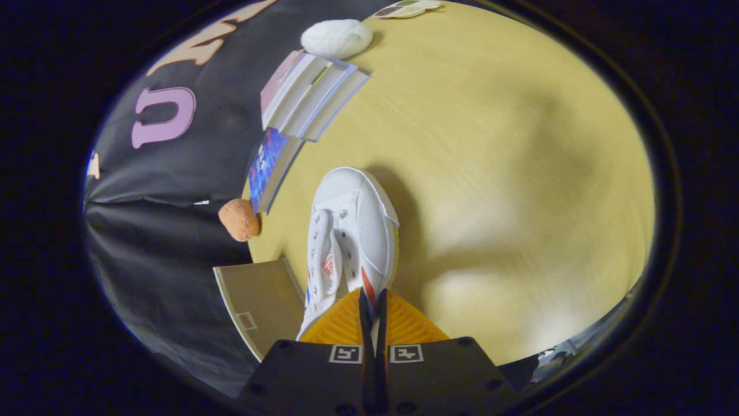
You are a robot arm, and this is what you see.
Q1. I need to know: is the surface at (275, 148) nearer the camera than the surface at (469, 176) is?
A1. Nope

Q2. Depth to the surface at (375, 102), please. Round it.
A2. Maybe 0.25 m.

Q3. What is the depth value of the surface at (303, 265)? Round it.
A3. About 0.38 m from the camera.

Q4. How far does the surface at (414, 196) lie from the point of view of this shot? Round it.
A4. Maybe 0.21 m.

Q5. What's the camera's distance to the surface at (511, 162)? Round it.
A5. The depth is 0.14 m.

Q6. Distance of the surface at (214, 162) from the lens? Round it.
A6. Around 0.60 m.

